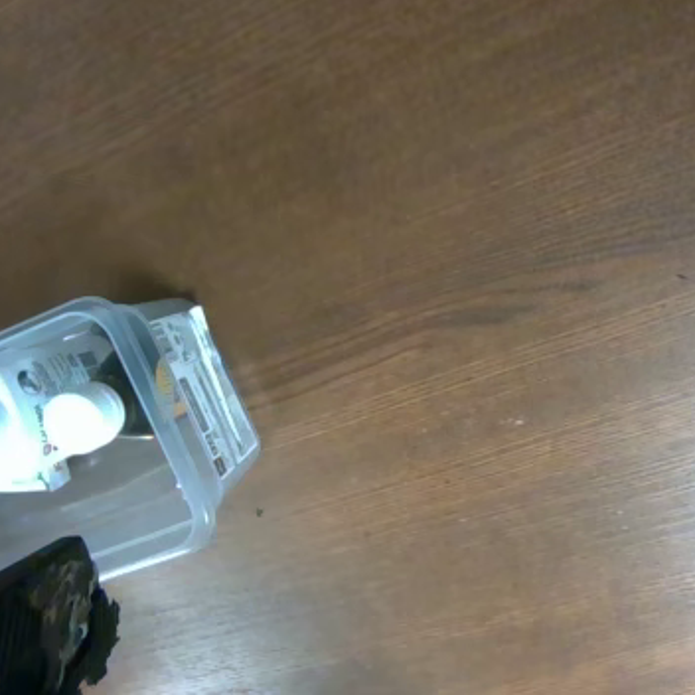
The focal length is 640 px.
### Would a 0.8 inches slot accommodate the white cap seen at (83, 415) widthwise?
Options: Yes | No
No

